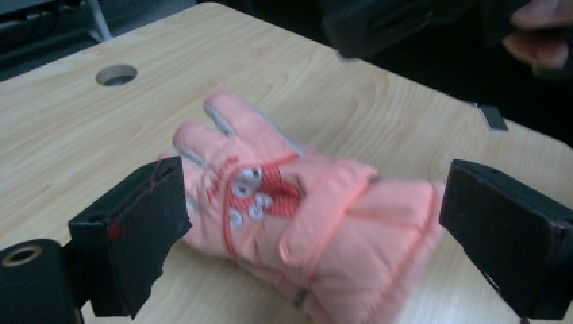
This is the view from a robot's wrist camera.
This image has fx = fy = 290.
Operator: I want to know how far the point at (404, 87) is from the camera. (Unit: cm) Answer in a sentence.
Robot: It's roughly 40.2 cm from the lens.
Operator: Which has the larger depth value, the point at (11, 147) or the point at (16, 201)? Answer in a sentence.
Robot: The farther one is the point at (11, 147).
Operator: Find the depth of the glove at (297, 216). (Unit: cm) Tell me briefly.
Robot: Roughly 15.9 cm from the viewpoint.
